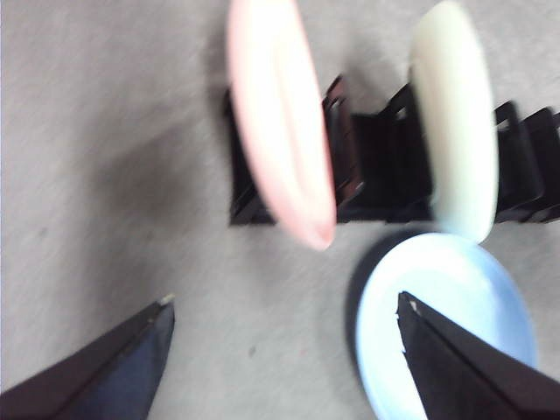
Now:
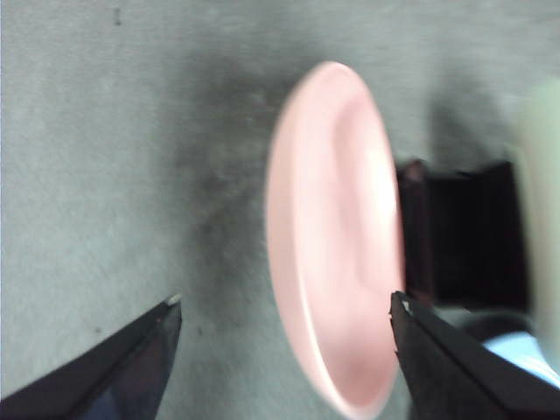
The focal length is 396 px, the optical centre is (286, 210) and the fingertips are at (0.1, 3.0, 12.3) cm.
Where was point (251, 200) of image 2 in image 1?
[196, 123]
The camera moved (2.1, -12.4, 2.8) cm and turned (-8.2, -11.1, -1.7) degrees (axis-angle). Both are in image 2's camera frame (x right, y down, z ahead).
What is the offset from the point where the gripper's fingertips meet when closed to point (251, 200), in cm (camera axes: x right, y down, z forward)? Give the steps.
Match in image 1: (196, 123)
Lens distortion: small
With the camera's turn undone = (196, 123) rotated by (8.2, 11.1, 1.7) degrees = (276, 62)
Disparity in y = 62 - 200 = -138 px
Pixels from centre = 62 - 210 = -148 px
Depth = (focal length · move down - pixels from centre · move ahead) / disparity = (396 · (-12.4) - (-148) · 2.8) / (-138) = (-4910.4 - (-414.4)) / (-138) = -4496 / (-138) = 32.6 cm
Right of the camera = (x - centre x) · depth / focal length = (251 - 286) · 32.6 / 396 = -2.9 cm
Down from the camera = (y - centre y) · depth / focal length = (200 - 210) · 32.6 / 396 = -0.8 cm
From the fingertips = (right, down, depth) - fingertips = (-2.9, -0.8, 32.6) - (0.1, 3.0, 12.3) = (-3.0, -3.8, 20.3) cm
Between the fingers? no
